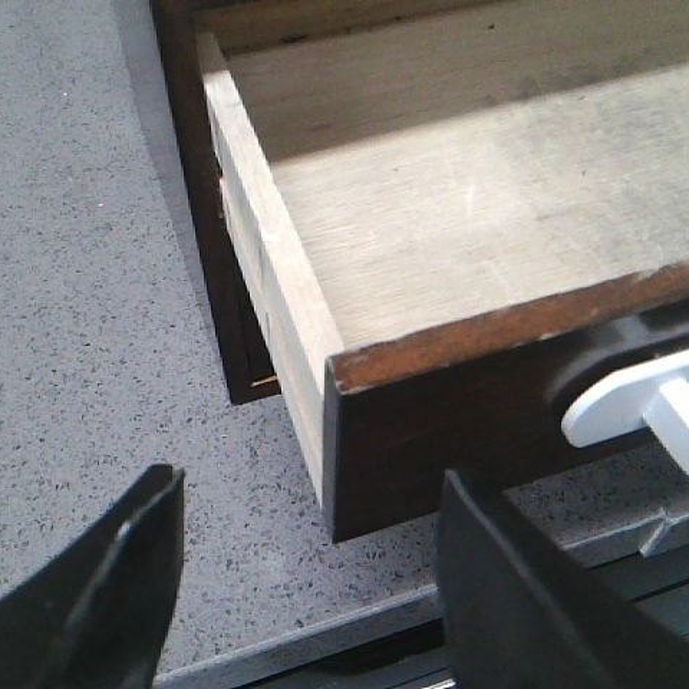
Query: how far in front of the tool tip is the white curved handle @ (671, 409), along the approach
Use a full sentence.
Result: Looking down the gripper's axis, the fingertips are behind the white curved handle @ (671, 409) by 4.5 centimeters.
Query: how far in front of the tool tip is the drawer @ (455, 416), along the approach
Use a full sentence.
Result: Looking down the gripper's axis, the fingertips are behind the drawer @ (455, 416) by 4.0 centimeters.
Query: Tell me if the tool tip is pointed at the drawer @ (455, 416) with no more than 2 centimeters of miss.
Result: No.
